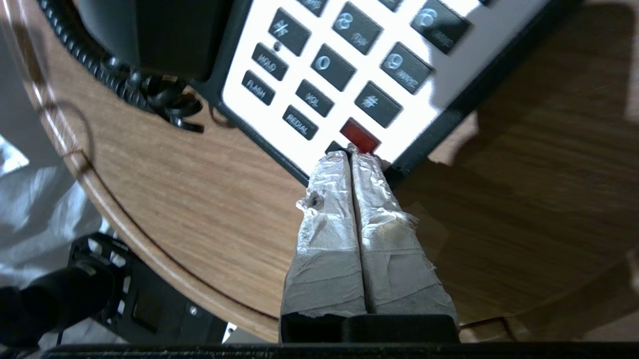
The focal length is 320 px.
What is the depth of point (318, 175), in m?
0.112
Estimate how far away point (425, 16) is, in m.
0.092
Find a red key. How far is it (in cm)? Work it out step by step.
Pixel: (359, 136)
Edge pixels: (344, 125), (375, 150)
Size in pixels = sqrt((375 - 344)^2 + (150 - 125)^2) = 40 px
Physical size: about 1.5 cm
Distance = focal length * physical size / size in pixels = 320 * 1.5 / 40 = 12.0 cm
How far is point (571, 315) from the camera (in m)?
0.142
